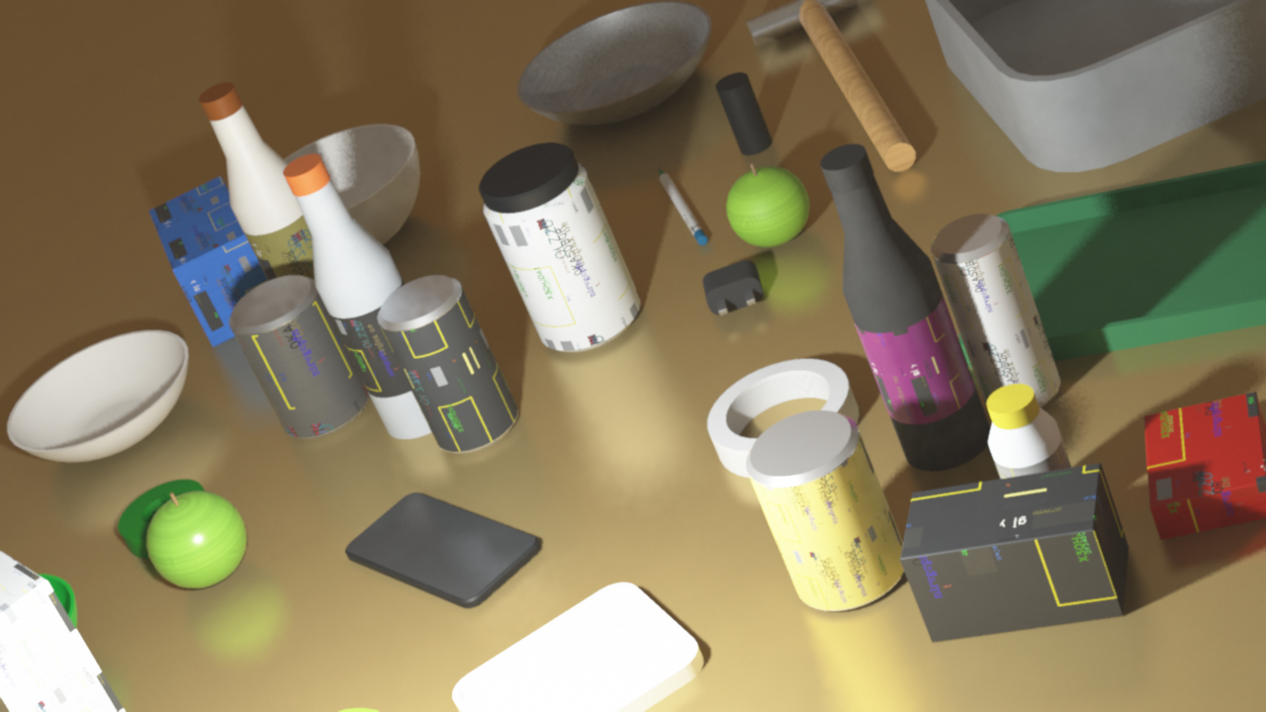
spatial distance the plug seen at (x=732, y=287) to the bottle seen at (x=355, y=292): 0.28 metres
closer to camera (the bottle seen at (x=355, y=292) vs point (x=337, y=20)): the bottle seen at (x=355, y=292)
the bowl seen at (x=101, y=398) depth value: 2.33 metres
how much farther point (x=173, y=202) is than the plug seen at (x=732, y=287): 0.33 metres
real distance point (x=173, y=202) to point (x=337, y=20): 0.48 metres
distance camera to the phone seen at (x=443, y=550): 1.96 metres
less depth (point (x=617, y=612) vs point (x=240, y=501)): point (x=617, y=612)
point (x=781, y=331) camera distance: 2.06 metres
